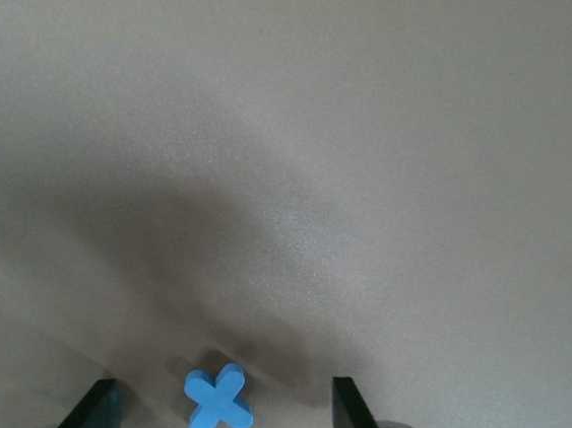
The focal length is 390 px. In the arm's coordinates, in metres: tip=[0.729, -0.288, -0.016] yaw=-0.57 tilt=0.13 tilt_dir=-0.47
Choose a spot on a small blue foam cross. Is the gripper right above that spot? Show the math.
Small blue foam cross: pixel (218, 400)
Where the gripper would land: (225, 387)
Gap right in the picture ≈ -0.003 m
Gap up in the picture ≈ 0.004 m
Picture right, in the arm's axes = (cos(yaw), sin(yaw)) = (cos(-0.57), sin(-0.57)) = (0.842, -0.540)
Picture up, in the arm's axes = (-sin(yaw), cos(yaw)) = (0.540, 0.842)
Move = gap right × picture right + gap up × picture up = -0.003 × (0.842, -0.540) + 0.004 × (0.540, 0.842) = (0.000, 0.005) m
Target = tip + move = (0.729, -0.288) + (0.000, 0.005) = (0.729, -0.283) m
Length of the move = √(0.000² + 0.005²) = 0.005 m
Lined up (within 0.02 m)? 0.005 < 0.02, so yes
